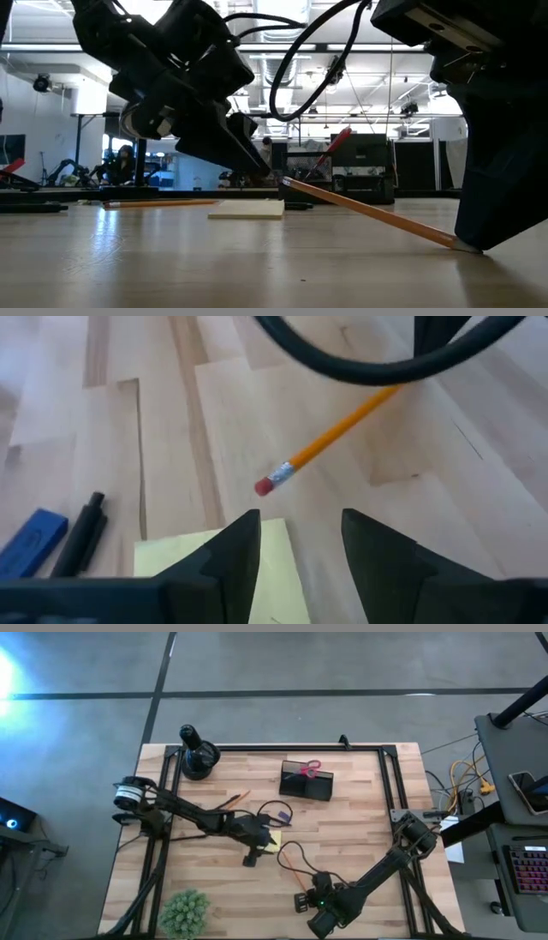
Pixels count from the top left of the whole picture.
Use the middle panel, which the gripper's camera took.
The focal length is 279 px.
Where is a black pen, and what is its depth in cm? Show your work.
Pixel: (81, 534)
Edge pixels: (70, 532), (97, 544)
Apparent size = sqrt((97 - 70)^2 + (544 - 532)^2) = 30 px
True size ≈ 1.5 cm
Depth = focal length * true size / apparent size = 279 * 1.5 / 30 = 13.9 cm
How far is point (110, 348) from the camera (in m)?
0.247
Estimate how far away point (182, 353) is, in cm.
23.5
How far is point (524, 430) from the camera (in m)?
0.184
